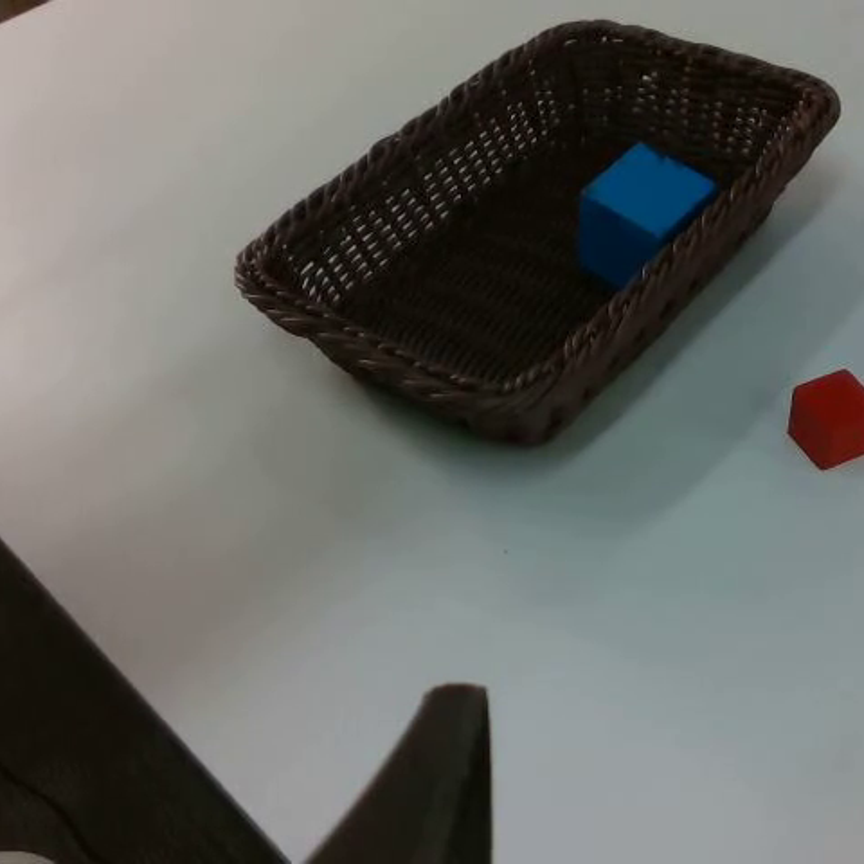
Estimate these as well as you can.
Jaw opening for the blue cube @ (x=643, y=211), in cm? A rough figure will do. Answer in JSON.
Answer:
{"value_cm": 7}
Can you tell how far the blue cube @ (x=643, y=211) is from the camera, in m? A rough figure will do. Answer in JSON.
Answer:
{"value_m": 0.53}
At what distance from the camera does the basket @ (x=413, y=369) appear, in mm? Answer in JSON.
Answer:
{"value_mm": 471}
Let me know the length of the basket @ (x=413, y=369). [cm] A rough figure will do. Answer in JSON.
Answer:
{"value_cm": 28}
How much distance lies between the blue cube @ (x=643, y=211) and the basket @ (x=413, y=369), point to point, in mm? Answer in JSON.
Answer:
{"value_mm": 148}
